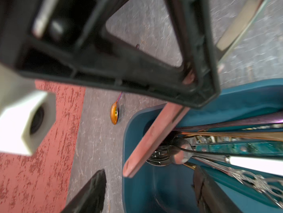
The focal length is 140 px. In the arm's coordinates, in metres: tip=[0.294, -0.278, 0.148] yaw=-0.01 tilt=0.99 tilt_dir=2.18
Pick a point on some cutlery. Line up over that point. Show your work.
Cutlery: pixel (250, 146)
Spot straight below the gripper: (208, 159)
Offset right in the picture ≈ 0.048 m
Offset up in the picture ≈ 0.015 m
Picture right, in the arm's axes = (cos(yaw), sin(yaw)) = (cos(-0.01), sin(-0.01)) = (1.000, -0.010)
Picture up, in the arm's axes = (-sin(yaw), cos(yaw)) = (0.010, 1.000)
Move = offset right * picture right + offset up * picture up = 0.048 * (1.000, -0.010) + 0.015 * (0.010, 1.000) = (0.048, 0.015) m
Target = tip + move = (0.294, -0.278) + (0.048, 0.015) = (0.342, -0.263) m
Length of the move = sqrt(0.048^2 + 0.015^2) = 0.050 m
Lined up before the move (within 0.02 m)? 0.050 >= 0.02, so no
